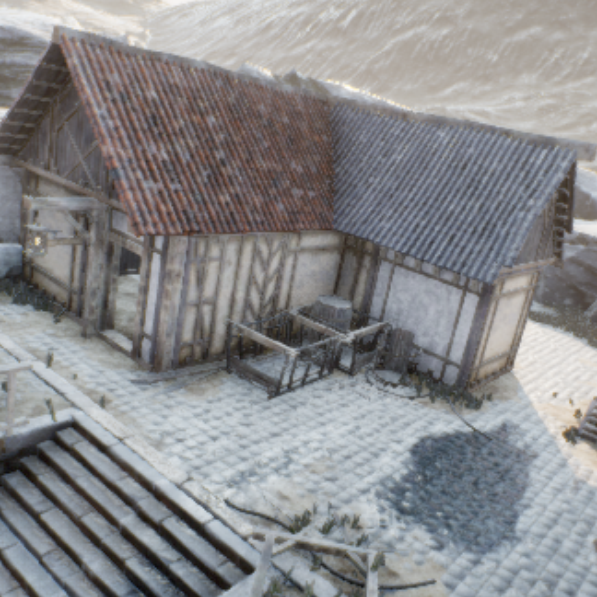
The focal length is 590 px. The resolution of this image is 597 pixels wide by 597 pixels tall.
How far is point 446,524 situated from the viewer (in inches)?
352

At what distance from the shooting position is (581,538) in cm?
905

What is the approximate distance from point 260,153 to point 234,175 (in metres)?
1.30

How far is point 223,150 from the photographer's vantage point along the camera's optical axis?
507 inches

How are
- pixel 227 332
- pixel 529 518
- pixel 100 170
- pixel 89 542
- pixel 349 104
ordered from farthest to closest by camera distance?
pixel 349 104 → pixel 227 332 → pixel 100 170 → pixel 529 518 → pixel 89 542

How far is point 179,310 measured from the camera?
11796 mm

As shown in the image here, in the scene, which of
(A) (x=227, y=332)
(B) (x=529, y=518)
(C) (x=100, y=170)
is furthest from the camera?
(A) (x=227, y=332)

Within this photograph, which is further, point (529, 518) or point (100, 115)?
point (100, 115)

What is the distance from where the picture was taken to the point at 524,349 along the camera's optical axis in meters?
17.5

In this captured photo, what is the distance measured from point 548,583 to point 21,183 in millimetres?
14076

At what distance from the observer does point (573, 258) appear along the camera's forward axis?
23.1 metres

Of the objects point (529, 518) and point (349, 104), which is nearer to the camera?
point (529, 518)

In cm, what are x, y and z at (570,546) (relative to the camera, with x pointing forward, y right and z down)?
(884, 426, 386)

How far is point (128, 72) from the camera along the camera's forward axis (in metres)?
12.0

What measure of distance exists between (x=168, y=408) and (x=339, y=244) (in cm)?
624

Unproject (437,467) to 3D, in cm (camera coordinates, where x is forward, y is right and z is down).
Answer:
(1043, 254, 303)

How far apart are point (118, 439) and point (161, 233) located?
3.53m

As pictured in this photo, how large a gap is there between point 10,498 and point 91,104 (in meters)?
6.68

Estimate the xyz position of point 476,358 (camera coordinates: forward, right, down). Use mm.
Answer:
(13226, 4137, 1374)

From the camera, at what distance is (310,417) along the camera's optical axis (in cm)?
1143

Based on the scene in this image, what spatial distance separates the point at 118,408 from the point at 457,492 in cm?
601

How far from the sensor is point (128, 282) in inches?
669

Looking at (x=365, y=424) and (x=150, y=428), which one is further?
(x=365, y=424)
